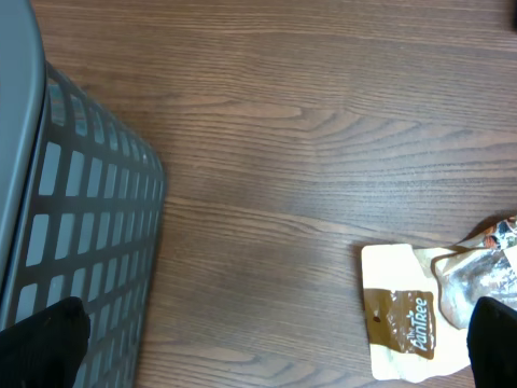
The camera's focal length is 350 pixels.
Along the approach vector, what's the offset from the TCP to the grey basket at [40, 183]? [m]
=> Approx. 0.079 m
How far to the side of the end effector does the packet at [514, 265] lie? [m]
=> Right 0.245 m
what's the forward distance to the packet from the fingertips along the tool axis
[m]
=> Approx. 0.200 m
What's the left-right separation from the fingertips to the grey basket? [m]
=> Left 0.103 m
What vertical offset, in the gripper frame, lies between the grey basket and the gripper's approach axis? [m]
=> Up 0.005 m
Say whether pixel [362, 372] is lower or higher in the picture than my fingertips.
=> Lower
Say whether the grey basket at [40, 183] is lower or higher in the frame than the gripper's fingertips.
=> Higher
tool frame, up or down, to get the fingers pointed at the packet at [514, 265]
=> Down
